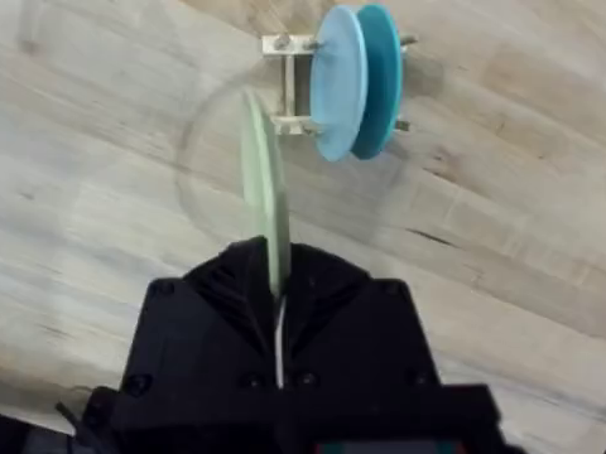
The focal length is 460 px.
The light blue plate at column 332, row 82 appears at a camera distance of 36.5 centimeters.
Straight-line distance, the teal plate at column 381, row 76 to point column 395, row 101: 2.2 centimeters.
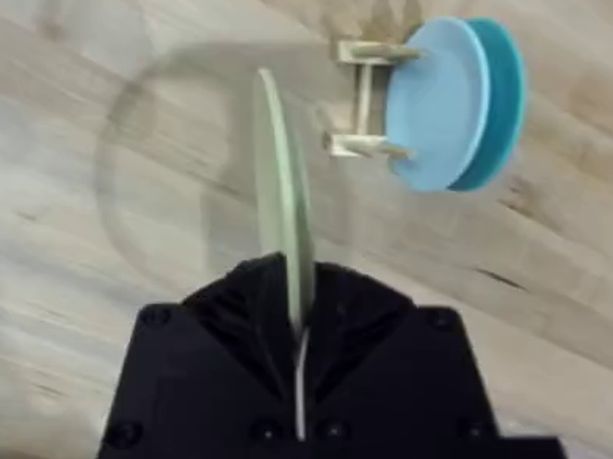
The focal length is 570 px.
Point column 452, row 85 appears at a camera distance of 36.5 centimeters.
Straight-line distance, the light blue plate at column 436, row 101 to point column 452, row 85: 2.0 centimeters.
